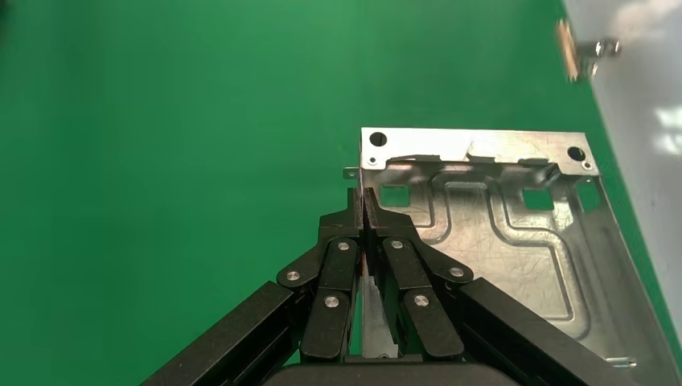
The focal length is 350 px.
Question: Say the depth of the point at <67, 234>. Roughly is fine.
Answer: about 10 inches

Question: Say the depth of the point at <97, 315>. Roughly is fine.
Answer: about 10 inches

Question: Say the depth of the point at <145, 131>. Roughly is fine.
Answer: about 11 inches

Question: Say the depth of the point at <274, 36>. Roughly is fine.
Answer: about 12 inches

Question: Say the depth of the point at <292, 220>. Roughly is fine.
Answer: about 11 inches

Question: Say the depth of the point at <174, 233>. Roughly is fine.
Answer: about 10 inches

